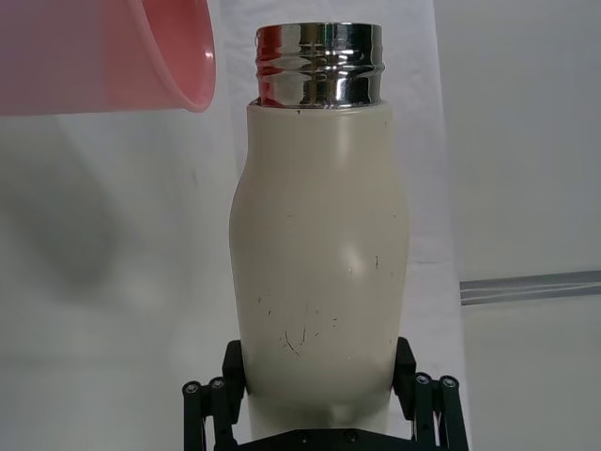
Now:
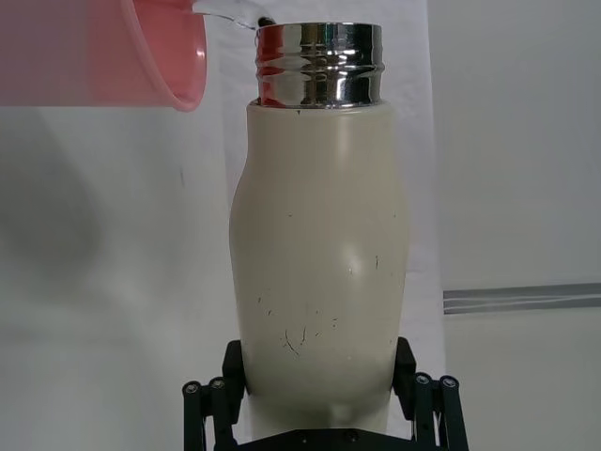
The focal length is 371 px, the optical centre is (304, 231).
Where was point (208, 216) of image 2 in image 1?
[221, 216]
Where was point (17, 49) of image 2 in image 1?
[37, 59]
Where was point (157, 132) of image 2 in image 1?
[168, 135]
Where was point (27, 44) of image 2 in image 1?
[46, 54]
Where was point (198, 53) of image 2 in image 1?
[207, 54]
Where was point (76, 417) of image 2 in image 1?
[103, 413]
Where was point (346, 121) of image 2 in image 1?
moved
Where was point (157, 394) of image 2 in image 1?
[179, 390]
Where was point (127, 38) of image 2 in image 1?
[139, 43]
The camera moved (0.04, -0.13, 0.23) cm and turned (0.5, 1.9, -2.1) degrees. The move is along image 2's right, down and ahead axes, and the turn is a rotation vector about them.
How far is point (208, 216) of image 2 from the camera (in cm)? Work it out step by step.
Same point in image 1: (221, 216)
Lens distortion: small
With the camera's turn undone = (221, 216) rotated by (-0.5, -1.9, 2.1) degrees = (209, 216)
Shift in x = 209 - 208 = 1 px, too small to triangulate
Estimated depth: about 41.7 cm
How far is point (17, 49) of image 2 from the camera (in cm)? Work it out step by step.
Same point in image 1: (37, 59)
Lens distortion: small
With the camera's turn undone = (37, 59) rotated by (-0.5, -1.9, 2.1) degrees = (26, 49)
Shift in x = 26 - 17 = 9 px, too small to triangulate
Estimated depth: about 9.5 cm
